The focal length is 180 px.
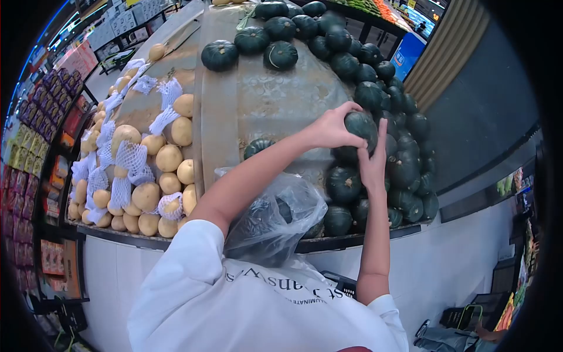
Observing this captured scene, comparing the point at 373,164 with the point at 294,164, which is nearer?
the point at 373,164

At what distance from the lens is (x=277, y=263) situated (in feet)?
1.206

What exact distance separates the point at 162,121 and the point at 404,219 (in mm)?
752

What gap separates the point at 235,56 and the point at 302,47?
0.222 m

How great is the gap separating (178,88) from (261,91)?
0.791ft

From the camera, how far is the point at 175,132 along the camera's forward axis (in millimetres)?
406

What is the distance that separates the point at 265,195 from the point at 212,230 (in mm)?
116

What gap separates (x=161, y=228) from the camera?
405mm

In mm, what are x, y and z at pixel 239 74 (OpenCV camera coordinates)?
(-93, -312, 433)

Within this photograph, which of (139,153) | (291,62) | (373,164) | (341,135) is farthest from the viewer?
(291,62)

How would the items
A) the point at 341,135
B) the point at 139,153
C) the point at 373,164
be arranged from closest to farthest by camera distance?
the point at 341,135
the point at 373,164
the point at 139,153

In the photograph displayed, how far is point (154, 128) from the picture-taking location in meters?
0.382

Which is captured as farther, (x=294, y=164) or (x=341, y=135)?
(x=294, y=164)

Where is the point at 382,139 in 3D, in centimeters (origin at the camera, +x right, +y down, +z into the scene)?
(22.2, -9.3, 30.6)

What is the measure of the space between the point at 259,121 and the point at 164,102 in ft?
0.975

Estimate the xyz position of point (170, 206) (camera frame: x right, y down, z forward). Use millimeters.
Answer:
(-241, 50, 376)

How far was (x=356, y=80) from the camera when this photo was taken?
49.9 centimetres

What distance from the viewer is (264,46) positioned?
39.5cm

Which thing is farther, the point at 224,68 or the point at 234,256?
the point at 224,68

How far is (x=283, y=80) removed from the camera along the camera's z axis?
0.443m

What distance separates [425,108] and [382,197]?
22.64 inches

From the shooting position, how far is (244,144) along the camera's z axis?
45.7 cm

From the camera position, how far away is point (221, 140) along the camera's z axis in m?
0.450
